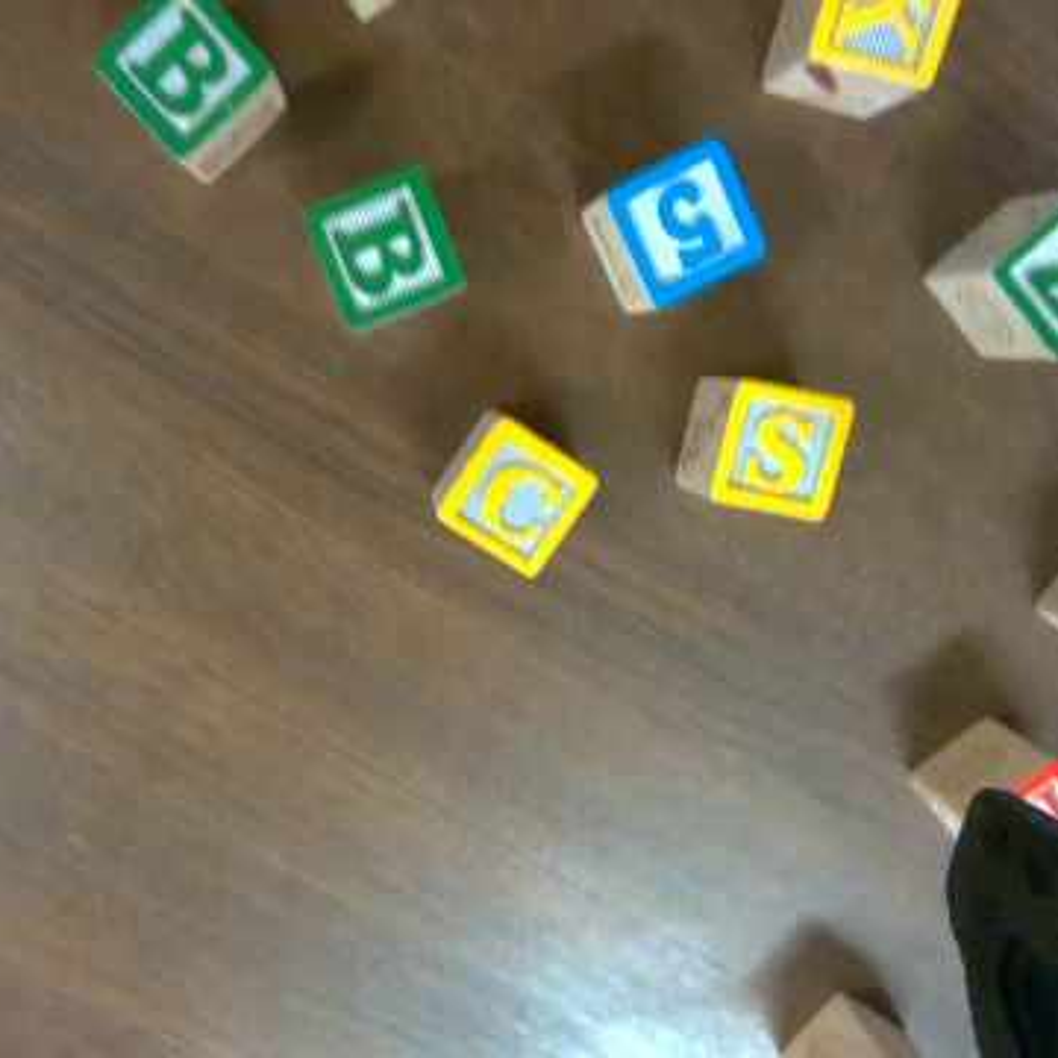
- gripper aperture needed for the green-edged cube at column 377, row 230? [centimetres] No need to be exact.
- I'd say 3cm.
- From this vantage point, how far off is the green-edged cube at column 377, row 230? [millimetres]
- Looks like 222mm.
